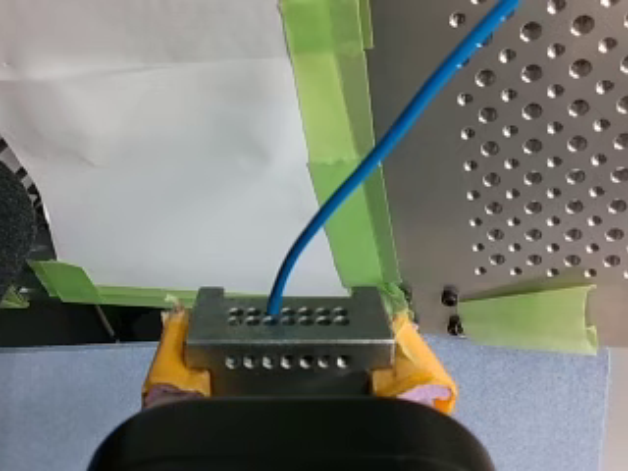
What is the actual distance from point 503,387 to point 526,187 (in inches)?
7.60

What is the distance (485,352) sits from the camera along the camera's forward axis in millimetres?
434

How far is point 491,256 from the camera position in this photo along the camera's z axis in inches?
14.33

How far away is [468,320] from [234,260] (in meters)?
0.170

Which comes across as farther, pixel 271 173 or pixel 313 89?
pixel 271 173

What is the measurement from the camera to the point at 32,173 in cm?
46.6

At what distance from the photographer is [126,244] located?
46.7 cm

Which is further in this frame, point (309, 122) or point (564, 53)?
point (309, 122)

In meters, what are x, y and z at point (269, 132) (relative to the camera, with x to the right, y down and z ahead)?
(-0.026, -0.060, 0.343)

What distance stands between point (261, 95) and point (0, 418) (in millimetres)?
434

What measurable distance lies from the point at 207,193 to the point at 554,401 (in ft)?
0.983

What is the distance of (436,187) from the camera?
0.339m

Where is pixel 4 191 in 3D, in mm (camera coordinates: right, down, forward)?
(-244, -35, 456)

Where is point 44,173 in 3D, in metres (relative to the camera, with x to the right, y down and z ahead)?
(-0.214, -0.049, 0.460)

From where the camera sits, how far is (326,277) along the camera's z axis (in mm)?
421

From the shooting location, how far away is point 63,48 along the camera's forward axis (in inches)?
14.16

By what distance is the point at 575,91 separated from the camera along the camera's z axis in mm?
281

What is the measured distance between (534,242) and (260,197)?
6.58 inches

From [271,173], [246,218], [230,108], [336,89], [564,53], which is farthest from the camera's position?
[246,218]

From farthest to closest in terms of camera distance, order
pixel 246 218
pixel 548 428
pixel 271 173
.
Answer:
pixel 548 428 → pixel 246 218 → pixel 271 173

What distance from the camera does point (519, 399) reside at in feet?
1.503

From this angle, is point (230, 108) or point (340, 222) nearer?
point (230, 108)

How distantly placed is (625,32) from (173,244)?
316 millimetres
